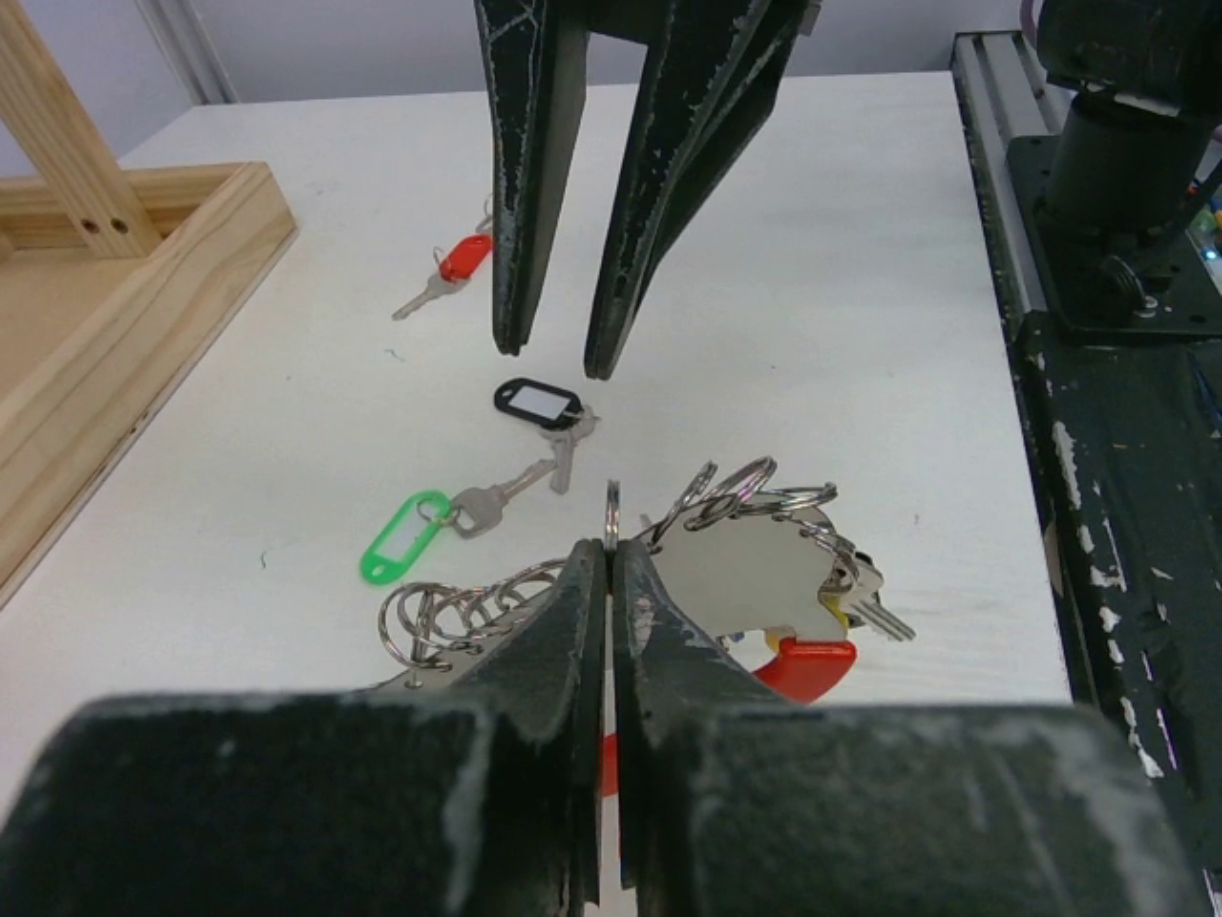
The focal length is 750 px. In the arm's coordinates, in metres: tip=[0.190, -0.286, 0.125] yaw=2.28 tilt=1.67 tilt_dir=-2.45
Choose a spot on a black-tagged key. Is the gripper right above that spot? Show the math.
Black-tagged key: pixel (533, 402)
Spot straight below the gripper: (674, 778)
Offset right in the image ~ -0.056 m
Offset up in the image ~ 0.177 m
Image right, in the arm's axes = (cos(yaw), sin(yaw)) = (cos(2.28), sin(2.28)) = (-0.651, 0.759)
Image up, in the arm's axes = (-sin(yaw), cos(yaw)) = (-0.759, -0.651)
Move = offset right * image right + offset up * image up = -0.056 * (-0.651, 0.759) + 0.177 * (-0.759, -0.651) = (-0.098, -0.158) m
Target = tip + move = (0.190, -0.286) + (-0.098, -0.158) = (0.092, -0.444) m
Length of the move = sqrt((-0.098)**2 + (-0.158)**2) = 0.186 m
Lined up (within 0.02 m)? 0.186 >= 0.02, so no
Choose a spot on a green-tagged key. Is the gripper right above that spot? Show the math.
Green-tagged key: pixel (405, 537)
Spot straight below the gripper: (674, 778)
Offset right in the image ~ -0.105 m
Offset up in the image ~ 0.103 m
Image right, in the arm's axes = (cos(yaw), sin(yaw)) = (cos(2.28), sin(2.28)) = (-0.651, 0.759)
Image up, in the arm's axes = (-sin(yaw), cos(yaw)) = (-0.759, -0.651)
Move = offset right * image right + offset up * image up = -0.105 * (-0.651, 0.759) + 0.103 * (-0.759, -0.651) = (-0.010, -0.147) m
Target = tip + move = (0.190, -0.286) + (-0.010, -0.147) = (0.180, -0.433) m
Length of the move = sqrt((-0.010)**2 + (-0.147)**2) = 0.147 m
Lined up (within 0.02 m)? 0.147 >= 0.02, so no
